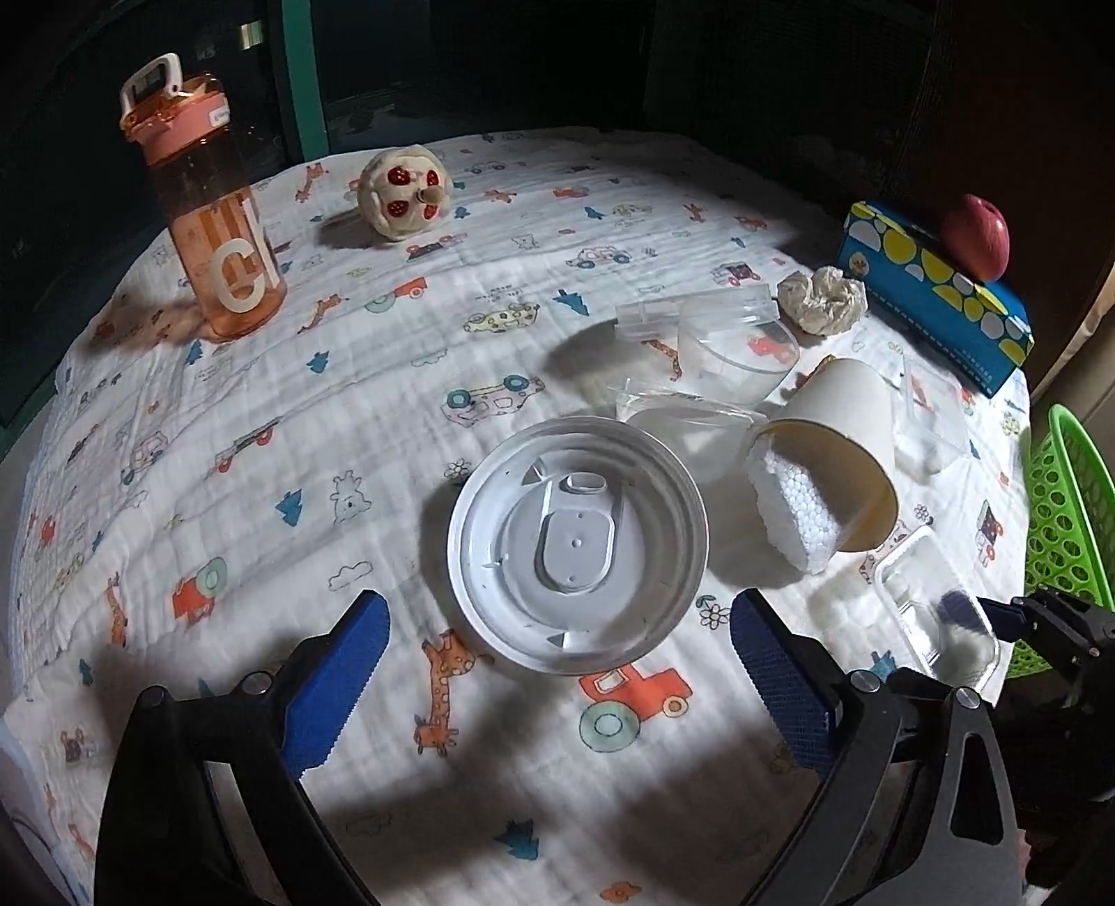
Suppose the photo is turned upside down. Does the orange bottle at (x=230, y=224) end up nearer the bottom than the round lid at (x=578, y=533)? yes
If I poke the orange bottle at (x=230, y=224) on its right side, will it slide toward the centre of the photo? no
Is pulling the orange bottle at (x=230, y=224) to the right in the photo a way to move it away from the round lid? no
